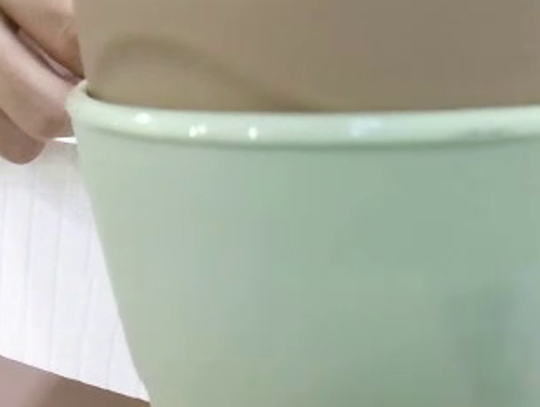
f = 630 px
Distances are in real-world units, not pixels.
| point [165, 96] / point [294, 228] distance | 2.0 centimetres. |
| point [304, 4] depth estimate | 5.7 centimetres. |
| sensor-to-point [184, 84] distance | 6.5 centimetres. |
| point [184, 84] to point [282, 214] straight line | 1.7 centimetres. |
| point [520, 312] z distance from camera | 6.5 centimetres. |
